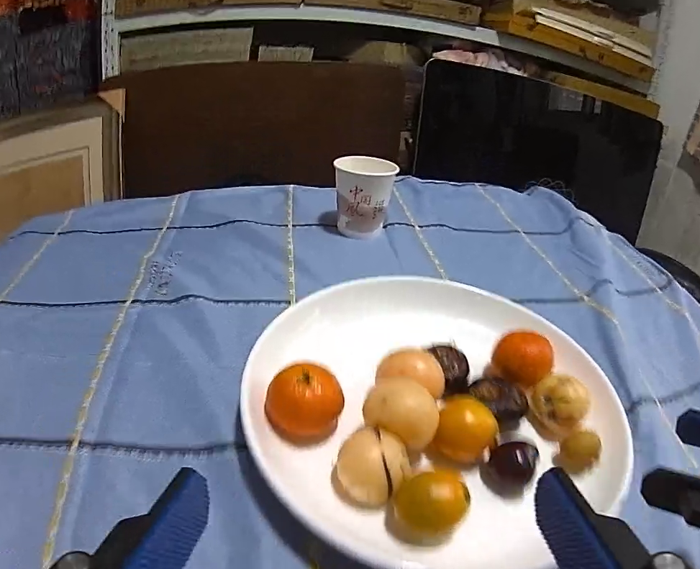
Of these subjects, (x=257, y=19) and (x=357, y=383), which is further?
(x=257, y=19)

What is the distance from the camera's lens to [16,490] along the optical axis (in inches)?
7.93

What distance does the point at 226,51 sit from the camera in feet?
3.79

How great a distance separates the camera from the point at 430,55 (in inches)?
51.08

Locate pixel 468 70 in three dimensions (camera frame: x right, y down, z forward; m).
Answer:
(0.337, -0.646, 1.177)

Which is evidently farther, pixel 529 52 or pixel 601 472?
pixel 529 52

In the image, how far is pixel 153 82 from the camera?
110.3 centimetres

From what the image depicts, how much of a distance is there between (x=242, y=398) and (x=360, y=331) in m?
0.12

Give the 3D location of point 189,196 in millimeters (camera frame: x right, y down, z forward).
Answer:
(-222, -127, 582)

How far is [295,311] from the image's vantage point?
31.8cm

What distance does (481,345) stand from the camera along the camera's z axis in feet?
1.14

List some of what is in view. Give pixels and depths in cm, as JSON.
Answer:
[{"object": "white plate", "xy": [306, 328], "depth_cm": 31.8}, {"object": "white paper cup", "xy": [365, 196], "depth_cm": 48.6}]

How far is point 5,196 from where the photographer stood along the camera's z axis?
1.03 meters

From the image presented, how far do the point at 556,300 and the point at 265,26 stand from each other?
1.19m

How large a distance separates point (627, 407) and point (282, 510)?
280 mm

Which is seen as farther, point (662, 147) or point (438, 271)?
point (662, 147)

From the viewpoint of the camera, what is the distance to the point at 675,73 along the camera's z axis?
129.6cm

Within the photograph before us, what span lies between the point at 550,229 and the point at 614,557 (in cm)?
61.6
